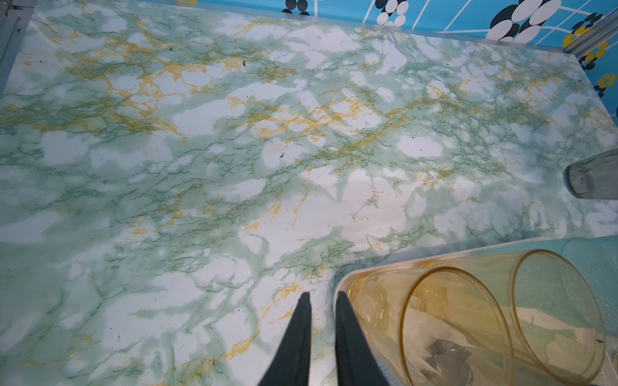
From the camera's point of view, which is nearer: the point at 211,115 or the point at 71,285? the point at 71,285
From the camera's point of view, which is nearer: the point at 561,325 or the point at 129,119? the point at 561,325
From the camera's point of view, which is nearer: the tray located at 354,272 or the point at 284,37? the tray located at 354,272
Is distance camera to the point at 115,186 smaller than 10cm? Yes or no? no
